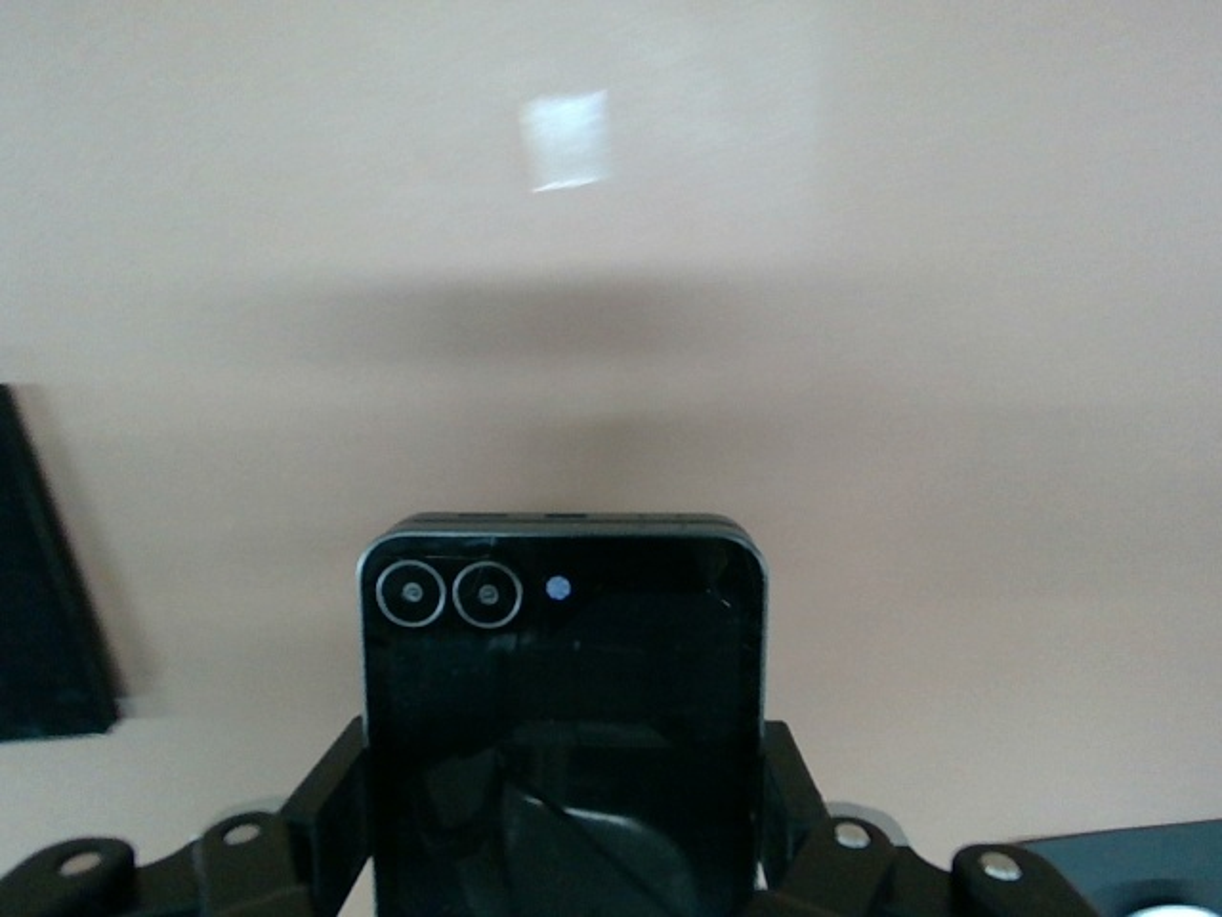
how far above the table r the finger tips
The fingertips are 156 millimetres off the table.
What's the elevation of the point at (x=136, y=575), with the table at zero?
Measured up from the table, the point at (x=136, y=575) is at 0 millimetres.
